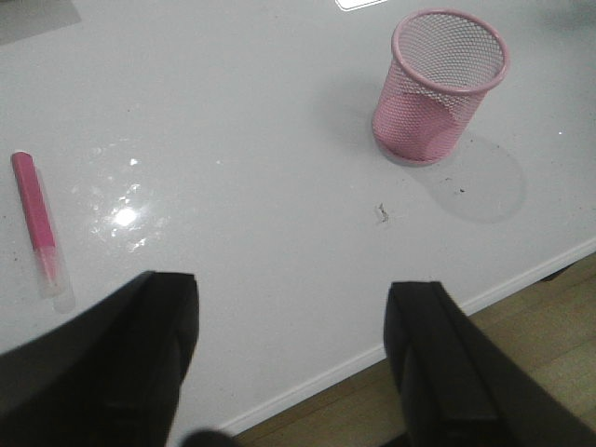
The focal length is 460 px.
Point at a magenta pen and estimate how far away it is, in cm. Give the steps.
Position in the image: (32, 197)
Opposite edges: (27, 226), (48, 220)
Size in pixels = √((48 - 27)² + (226 - 220)²) = 22 px
True size ≈ 1.7 cm
Depth = focal length × true size / size in pixels = 460 × 1.7 / 22 = 35.5 cm
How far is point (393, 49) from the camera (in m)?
0.347
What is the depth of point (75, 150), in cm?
40.8
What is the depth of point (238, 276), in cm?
35.9
